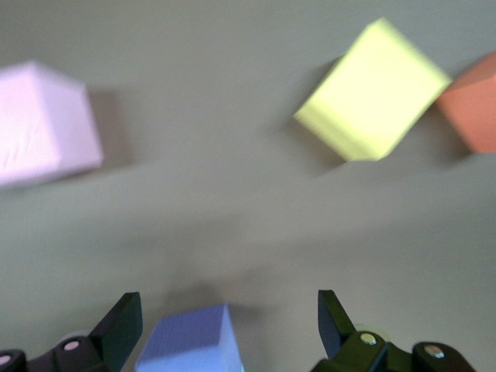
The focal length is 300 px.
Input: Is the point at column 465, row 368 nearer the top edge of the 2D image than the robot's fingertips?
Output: No.
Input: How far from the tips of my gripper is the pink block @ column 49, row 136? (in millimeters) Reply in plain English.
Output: Right now, the pink block @ column 49, row 136 is 150 mm from the gripper tips.
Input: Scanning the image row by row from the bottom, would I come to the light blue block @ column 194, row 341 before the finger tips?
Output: Yes.
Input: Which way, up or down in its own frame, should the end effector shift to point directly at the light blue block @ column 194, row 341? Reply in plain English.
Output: For pointing at the light blue block @ column 194, row 341, the required vertical shift in the gripper's own frame is down.
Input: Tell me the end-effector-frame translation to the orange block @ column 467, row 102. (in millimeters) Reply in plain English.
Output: My fingers reach the orange block @ column 467, row 102 once I move 170 mm to the right, 115 mm up and 64 mm forward.
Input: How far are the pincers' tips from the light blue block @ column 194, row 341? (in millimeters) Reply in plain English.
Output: The separation between the fingertips and the light blue block @ column 194, row 341 measures 67 mm.
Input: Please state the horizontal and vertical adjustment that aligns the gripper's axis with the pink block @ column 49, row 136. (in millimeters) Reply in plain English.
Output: The alignment correction needed for the pink block @ column 49, row 136 in the gripper's frame is 116 mm to the left and 89 mm up.
